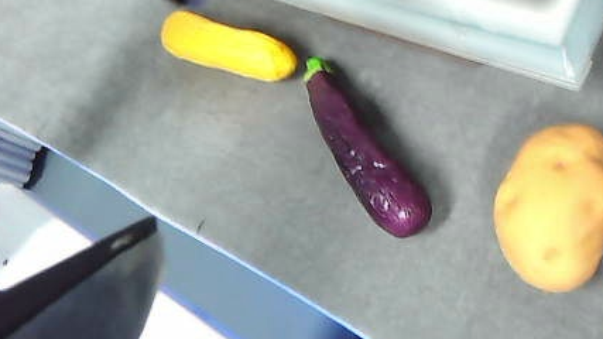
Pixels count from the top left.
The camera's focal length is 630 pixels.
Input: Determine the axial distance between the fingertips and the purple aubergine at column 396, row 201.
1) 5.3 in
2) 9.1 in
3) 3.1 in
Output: 2
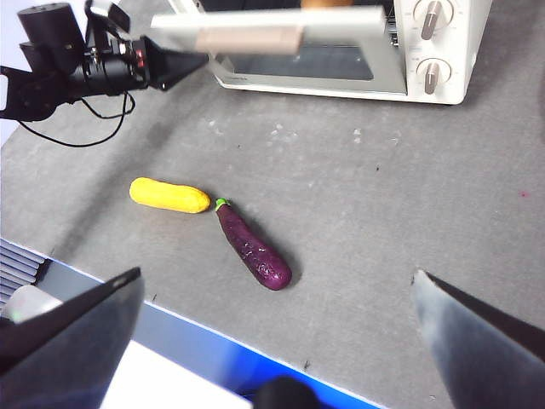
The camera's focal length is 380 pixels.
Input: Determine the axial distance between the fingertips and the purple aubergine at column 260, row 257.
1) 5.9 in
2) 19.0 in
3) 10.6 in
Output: 3
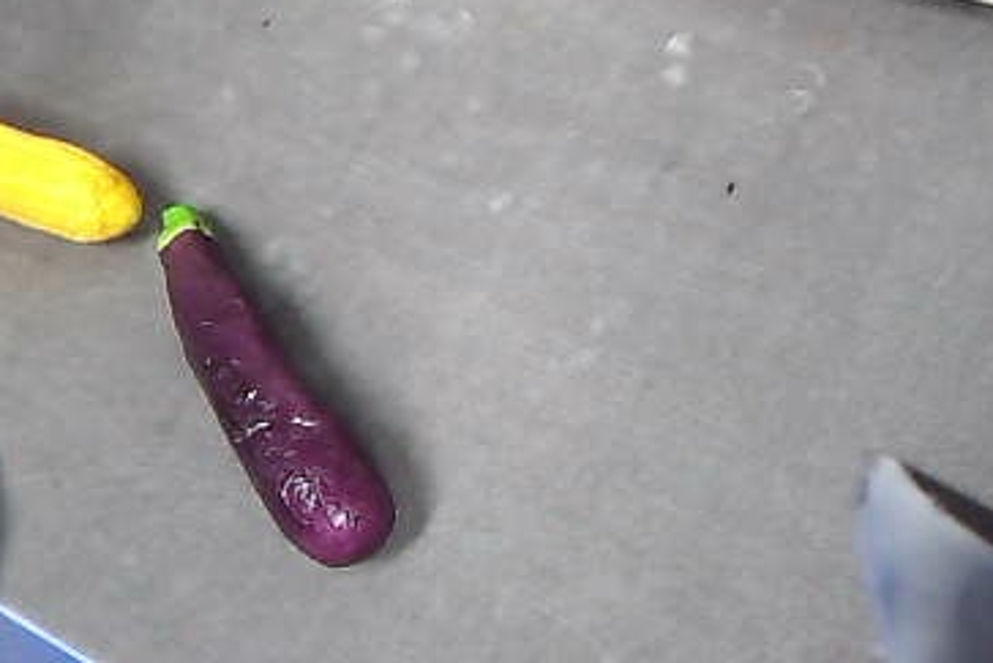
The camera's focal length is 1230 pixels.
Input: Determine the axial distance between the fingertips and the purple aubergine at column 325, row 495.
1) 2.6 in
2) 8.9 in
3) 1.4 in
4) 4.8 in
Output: 2
